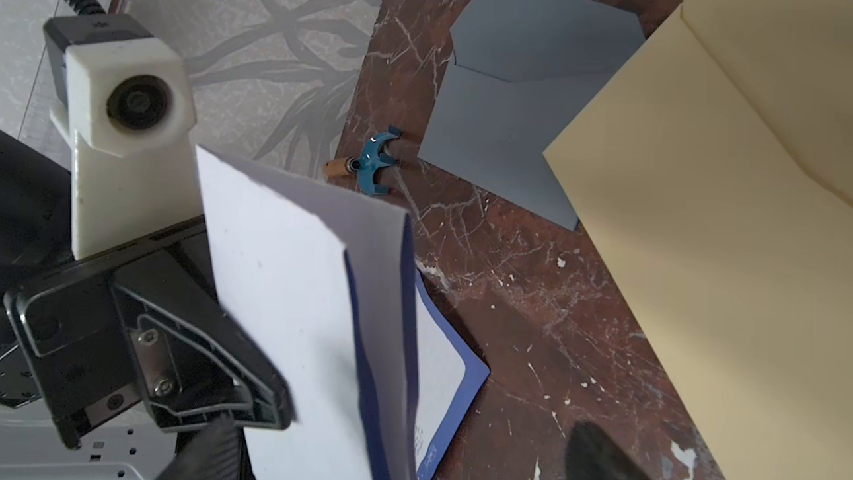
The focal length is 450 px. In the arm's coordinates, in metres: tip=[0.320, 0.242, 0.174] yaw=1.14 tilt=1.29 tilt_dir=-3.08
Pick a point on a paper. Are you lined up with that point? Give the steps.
Paper: pixel (326, 471)
Where the gripper would land if lowered vertically: (401, 440)
Offset right in the picture ~ -0.036 m
Offset up in the picture ~ -0.006 m
Picture right, in the arm's axes = (cos(yaw), sin(yaw)) = (cos(1.14), sin(1.14)) = (0.418, 0.909)
Picture up, in the arm's axes = (-sin(yaw), cos(yaw)) = (-0.909, 0.418)
Move = offset right * picture right + offset up * picture up = -0.036 * (0.418, 0.909) + (-0.006) * (-0.909, 0.418) = (-0.010, -0.035) m
Target = tip + move = (0.320, 0.242) + (-0.010, -0.035) = (0.310, 0.207) m
Distance to move = sqrt((-0.010)**2 + (-0.035)**2) = 0.036 m
Lined up (within 0.02 m)? 0.036 >= 0.02, so no
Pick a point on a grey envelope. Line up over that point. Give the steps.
Grey envelope: pixel (546, 43)
Where the gripper would land if lowered vertically: (401, 440)
Offset right in the picture ~ -0.040 m (measured in the arm's xy plane; from this camera angle, the point appears right of the landing spot)
Offset up in the picture ~ 0.233 m
Picture right, in the arm's axes = (cos(yaw), sin(yaw)) = (cos(1.14), sin(1.14)) = (0.418, 0.909)
Picture up, in the arm's axes = (-sin(yaw), cos(yaw)) = (-0.909, 0.418)
Move = offset right * picture right + offset up * picture up = -0.040 * (0.418, 0.909) + 0.233 * (-0.909, 0.418) = (-0.229, 0.061) m
Target = tip + move = (0.320, 0.242) + (-0.229, 0.061) = (0.091, 0.303) m
Distance to move = sqrt((-0.229)**2 + 0.061**2) = 0.237 m
Lined up already (within 0.02 m)? 0.237 >= 0.02, so no
